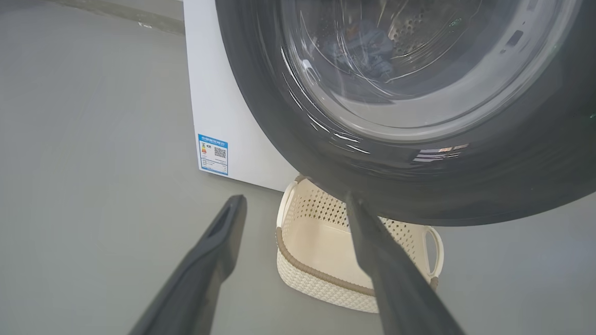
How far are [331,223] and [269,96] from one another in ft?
1.109

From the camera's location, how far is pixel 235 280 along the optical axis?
1.498 feet

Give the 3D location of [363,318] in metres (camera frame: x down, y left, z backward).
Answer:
(0.269, -0.117, -0.448)

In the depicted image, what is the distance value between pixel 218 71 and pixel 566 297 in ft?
2.975

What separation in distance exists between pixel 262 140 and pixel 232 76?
0.449 feet

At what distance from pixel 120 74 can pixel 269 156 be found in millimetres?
644

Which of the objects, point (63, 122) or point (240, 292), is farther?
point (63, 122)

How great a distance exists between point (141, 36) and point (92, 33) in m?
0.165

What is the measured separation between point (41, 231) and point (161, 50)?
29.58 inches

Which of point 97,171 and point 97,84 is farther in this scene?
point 97,84

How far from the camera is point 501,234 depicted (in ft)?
2.133

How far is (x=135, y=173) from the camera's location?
0.566 meters

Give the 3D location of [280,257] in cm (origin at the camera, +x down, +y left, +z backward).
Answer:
(14.1, 2.7, -39.6)

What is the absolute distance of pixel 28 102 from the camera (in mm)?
626

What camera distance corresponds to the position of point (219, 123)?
19.02 inches

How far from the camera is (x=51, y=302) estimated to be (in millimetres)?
378

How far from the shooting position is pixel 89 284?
0.407 meters

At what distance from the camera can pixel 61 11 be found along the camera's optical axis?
0.969m

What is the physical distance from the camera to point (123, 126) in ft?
2.142

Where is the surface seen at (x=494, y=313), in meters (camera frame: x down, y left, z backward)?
(0.297, -0.398, -0.489)

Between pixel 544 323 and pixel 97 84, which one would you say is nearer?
pixel 544 323
